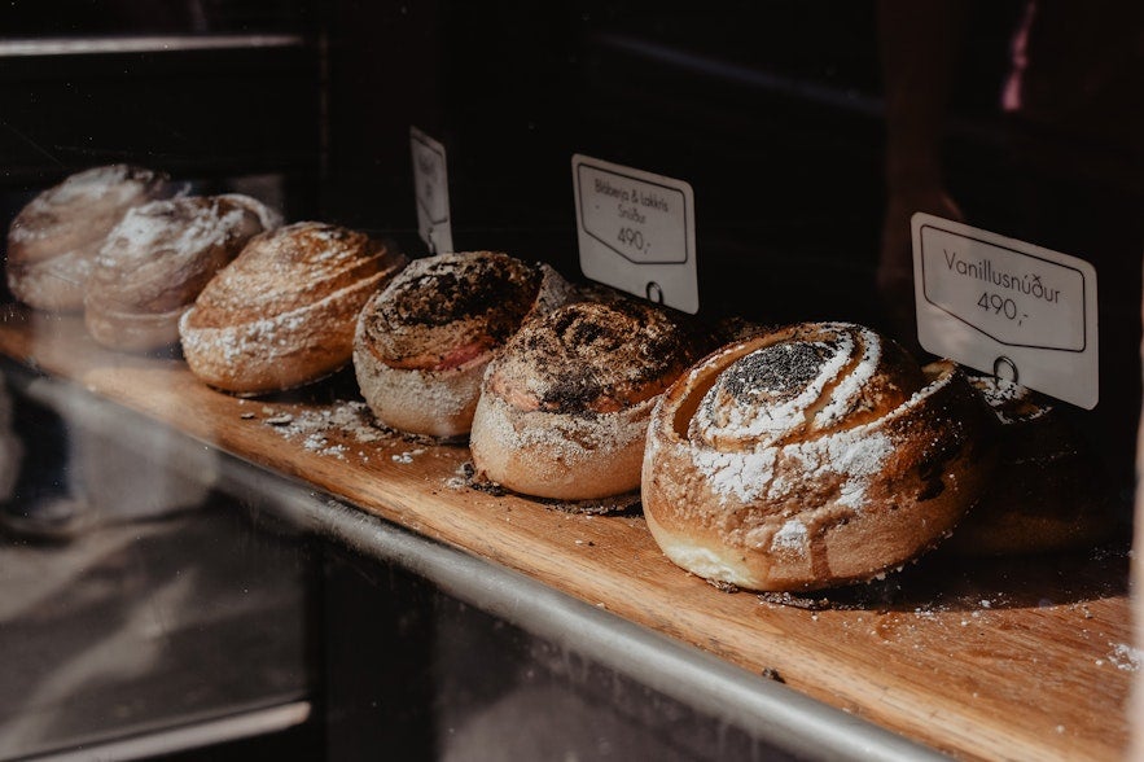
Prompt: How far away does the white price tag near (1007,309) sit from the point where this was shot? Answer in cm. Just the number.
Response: 67.5

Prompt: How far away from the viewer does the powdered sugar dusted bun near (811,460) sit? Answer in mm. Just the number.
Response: 645

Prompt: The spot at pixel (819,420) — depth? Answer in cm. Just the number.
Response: 65.1

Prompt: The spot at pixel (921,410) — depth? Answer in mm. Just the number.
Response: 652

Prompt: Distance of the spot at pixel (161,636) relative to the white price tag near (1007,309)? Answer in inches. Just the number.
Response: 15.9

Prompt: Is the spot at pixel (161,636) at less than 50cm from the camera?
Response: nope

